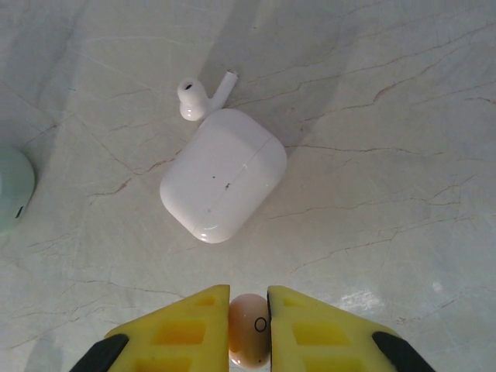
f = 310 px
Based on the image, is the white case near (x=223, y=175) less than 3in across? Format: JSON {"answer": true}
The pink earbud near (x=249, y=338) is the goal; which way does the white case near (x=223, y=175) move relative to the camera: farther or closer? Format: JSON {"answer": "closer"}
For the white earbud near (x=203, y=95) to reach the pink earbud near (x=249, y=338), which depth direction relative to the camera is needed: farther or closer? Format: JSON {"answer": "closer"}
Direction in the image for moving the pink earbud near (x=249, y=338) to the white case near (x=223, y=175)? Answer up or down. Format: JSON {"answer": "up"}
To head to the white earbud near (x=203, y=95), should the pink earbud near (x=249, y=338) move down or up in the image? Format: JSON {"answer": "up"}
